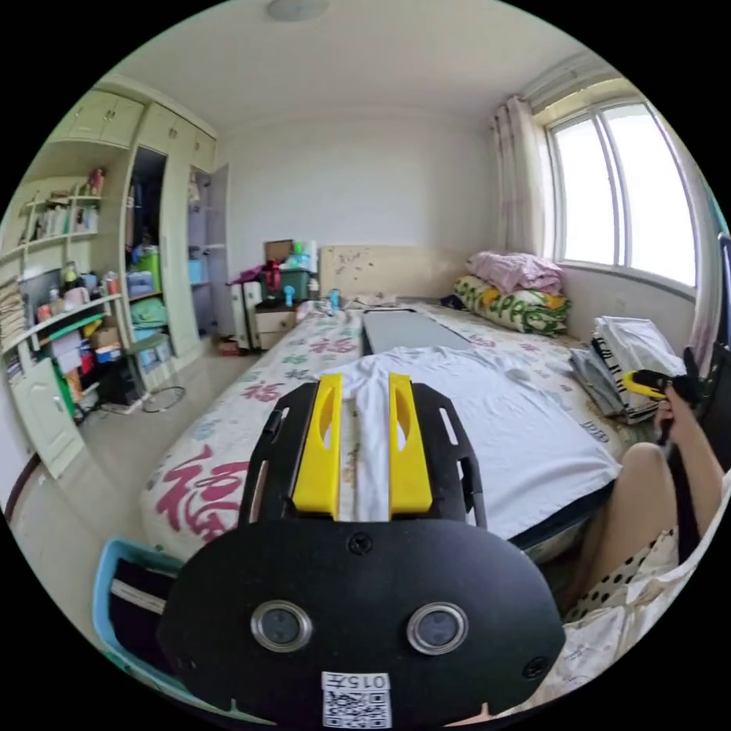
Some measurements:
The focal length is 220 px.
Camera distance of the spot at pixel x=453, y=190 in m? Answer: 2.200 meters.
Tell me how far it is between the spot at pixel x=539, y=529 and the spot at pixel x=519, y=532. (in m) Answer: Roughly 0.059 meters.
So how far away from us is the spot at pixel x=539, y=529 in this picture in m? Answer: About 0.257 meters from the camera.
What's the z-distance of the spot at pixel x=331, y=303 from the camera in m? Answer: About 2.210 meters from the camera.
